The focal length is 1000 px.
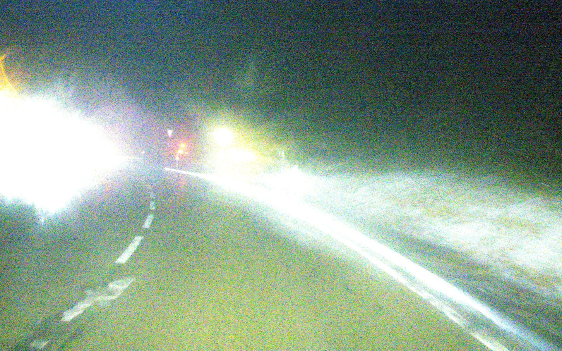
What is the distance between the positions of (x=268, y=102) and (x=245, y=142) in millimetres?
2377

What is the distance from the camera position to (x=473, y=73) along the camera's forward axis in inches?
1253

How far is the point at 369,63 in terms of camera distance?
133 ft

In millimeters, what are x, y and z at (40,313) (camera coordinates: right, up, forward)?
(-2273, -1341, 9553)

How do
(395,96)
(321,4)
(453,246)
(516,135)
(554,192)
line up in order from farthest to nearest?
(321,4) > (395,96) > (516,135) > (554,192) > (453,246)

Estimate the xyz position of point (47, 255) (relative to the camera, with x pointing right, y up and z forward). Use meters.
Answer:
(-3.37, -1.20, 14.59)

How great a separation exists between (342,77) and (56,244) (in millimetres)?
29925

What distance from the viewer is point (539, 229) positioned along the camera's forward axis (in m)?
15.7

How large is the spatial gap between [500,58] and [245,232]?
25643mm

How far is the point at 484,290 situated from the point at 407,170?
2341cm

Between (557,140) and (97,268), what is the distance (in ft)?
36.7

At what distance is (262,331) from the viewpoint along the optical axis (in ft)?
29.0

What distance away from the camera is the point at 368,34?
40.6 m

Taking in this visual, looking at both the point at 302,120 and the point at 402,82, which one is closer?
the point at 402,82

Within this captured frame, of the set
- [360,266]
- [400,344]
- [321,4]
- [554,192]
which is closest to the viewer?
[400,344]

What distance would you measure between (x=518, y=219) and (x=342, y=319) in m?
8.76

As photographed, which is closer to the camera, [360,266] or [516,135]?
[360,266]

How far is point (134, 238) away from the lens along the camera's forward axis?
17254 mm

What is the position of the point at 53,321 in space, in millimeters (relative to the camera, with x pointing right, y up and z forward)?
(-2066, -1359, 9168)

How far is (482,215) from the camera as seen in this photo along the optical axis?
1940 cm

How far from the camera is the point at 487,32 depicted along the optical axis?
28.7 metres

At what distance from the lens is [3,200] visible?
25.9 m
